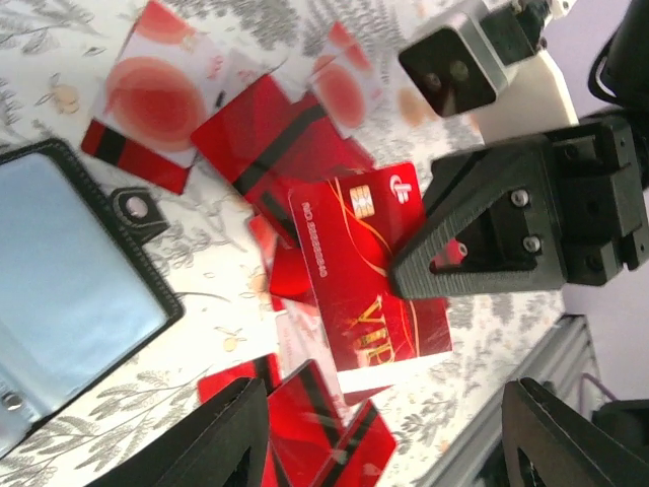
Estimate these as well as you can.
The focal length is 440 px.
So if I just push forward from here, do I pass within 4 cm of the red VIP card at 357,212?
yes
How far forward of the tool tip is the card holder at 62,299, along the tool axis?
approx. 8.7 cm
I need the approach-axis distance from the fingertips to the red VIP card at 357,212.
approx. 8.3 cm
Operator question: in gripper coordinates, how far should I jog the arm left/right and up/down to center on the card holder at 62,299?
left by 14.1 cm, then down by 3.1 cm
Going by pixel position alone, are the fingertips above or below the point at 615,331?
below
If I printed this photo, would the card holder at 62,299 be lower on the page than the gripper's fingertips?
no
